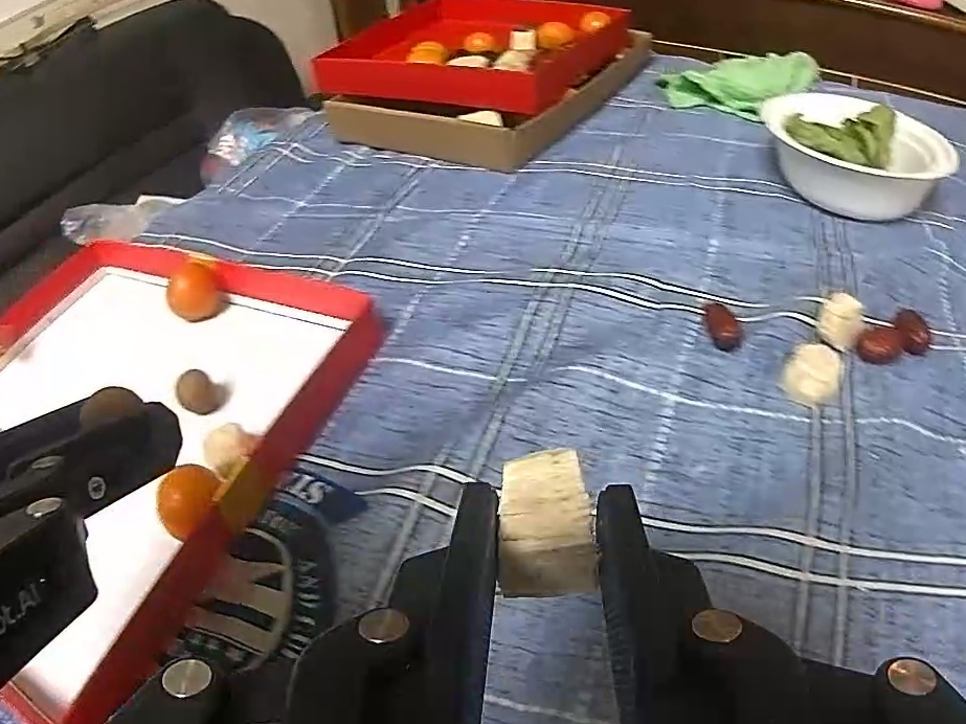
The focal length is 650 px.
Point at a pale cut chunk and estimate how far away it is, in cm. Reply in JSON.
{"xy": [545, 539], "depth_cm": 10.9}
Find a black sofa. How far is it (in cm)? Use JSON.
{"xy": [27, 161], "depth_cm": 85.4}
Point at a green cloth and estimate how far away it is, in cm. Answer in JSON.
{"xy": [746, 80], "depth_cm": 56.8}
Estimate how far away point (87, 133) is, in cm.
93.9
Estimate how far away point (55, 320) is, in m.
0.364
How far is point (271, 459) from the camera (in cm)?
26.3
